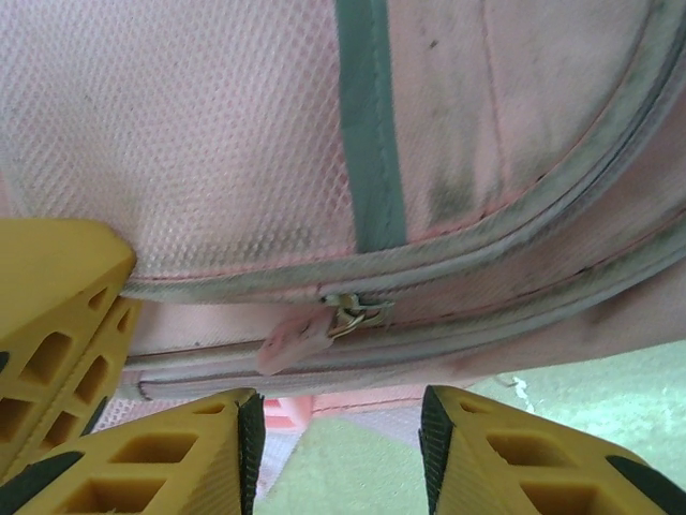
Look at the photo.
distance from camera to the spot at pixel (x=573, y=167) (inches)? That's 3.3 inches.
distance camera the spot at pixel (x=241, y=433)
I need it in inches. It's 3.1 inches away.
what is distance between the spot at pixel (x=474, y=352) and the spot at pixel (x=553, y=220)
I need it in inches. It's about 1.5 inches.
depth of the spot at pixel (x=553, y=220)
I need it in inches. It's roughly 3.4 inches from the lens.
